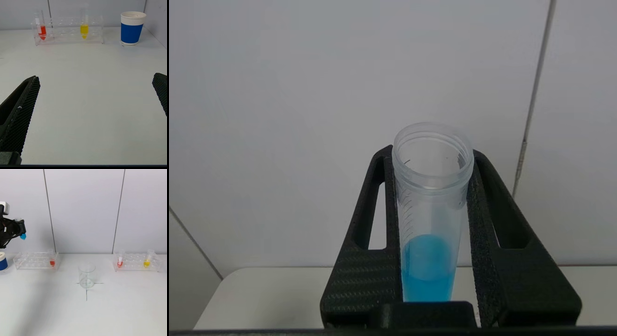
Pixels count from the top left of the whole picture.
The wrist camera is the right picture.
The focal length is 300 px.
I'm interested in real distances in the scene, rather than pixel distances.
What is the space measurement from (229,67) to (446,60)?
0.19 meters

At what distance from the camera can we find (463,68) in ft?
0.82

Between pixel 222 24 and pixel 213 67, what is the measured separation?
0.133 ft

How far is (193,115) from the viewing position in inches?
11.75

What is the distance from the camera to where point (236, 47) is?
25.2 centimetres

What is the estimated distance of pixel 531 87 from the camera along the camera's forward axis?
10.04 inches

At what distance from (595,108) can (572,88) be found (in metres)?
0.03

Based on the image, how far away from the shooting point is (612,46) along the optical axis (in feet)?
0.76

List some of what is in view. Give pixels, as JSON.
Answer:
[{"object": "upright tube", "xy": [432, 219]}]

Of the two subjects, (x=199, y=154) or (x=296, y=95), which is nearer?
(x=296, y=95)

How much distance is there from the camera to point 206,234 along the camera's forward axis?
42.1 centimetres

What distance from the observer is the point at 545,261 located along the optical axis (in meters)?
0.07

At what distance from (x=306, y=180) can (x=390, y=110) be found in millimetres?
131

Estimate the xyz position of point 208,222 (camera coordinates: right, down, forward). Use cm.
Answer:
(-24.2, 7.2, 40.5)

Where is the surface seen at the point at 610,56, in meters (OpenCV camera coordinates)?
(0.178, -0.092, 0.236)

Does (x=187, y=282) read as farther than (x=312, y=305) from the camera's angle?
Yes

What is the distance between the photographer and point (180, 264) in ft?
1.58

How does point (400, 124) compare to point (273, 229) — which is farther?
point (273, 229)
